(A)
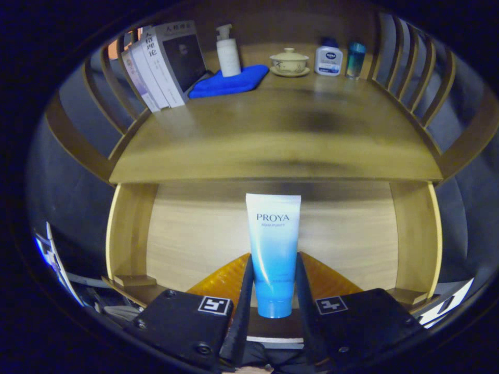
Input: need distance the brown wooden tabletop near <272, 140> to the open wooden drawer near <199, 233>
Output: 0.204 m
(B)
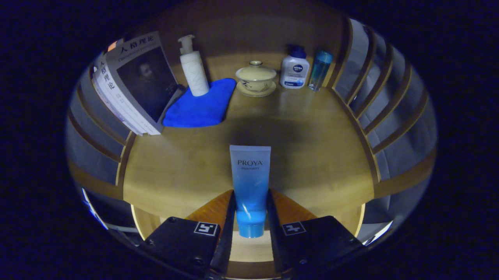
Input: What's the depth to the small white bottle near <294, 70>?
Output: 0.219 m
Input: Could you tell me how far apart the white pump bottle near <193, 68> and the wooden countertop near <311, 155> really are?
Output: 0.289 m
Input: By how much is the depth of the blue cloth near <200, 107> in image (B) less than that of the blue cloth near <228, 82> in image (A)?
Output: 0.050 m
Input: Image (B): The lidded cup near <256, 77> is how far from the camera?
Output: 0.202 m
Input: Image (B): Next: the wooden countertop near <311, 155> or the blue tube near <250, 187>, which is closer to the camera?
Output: The blue tube
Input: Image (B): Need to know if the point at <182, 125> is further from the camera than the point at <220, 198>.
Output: Yes
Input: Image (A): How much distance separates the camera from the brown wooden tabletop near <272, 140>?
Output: 0.190 m
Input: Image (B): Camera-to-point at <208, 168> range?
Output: 0.175 m
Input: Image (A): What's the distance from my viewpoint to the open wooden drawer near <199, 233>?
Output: 0.266 m
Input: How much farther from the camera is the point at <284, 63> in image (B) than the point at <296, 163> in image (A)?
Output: 0.044 m
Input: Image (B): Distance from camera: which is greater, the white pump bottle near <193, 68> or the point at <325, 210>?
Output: The white pump bottle near <193, 68>
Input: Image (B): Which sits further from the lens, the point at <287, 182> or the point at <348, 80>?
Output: The point at <348, 80>
